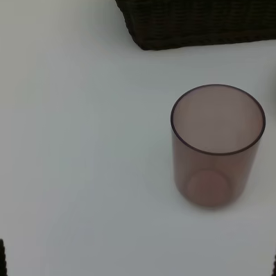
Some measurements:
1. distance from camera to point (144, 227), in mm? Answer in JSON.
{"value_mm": 350}
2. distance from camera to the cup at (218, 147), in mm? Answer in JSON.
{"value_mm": 342}
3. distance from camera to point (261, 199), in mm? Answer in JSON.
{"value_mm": 355}
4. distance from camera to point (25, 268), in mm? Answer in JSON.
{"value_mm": 336}
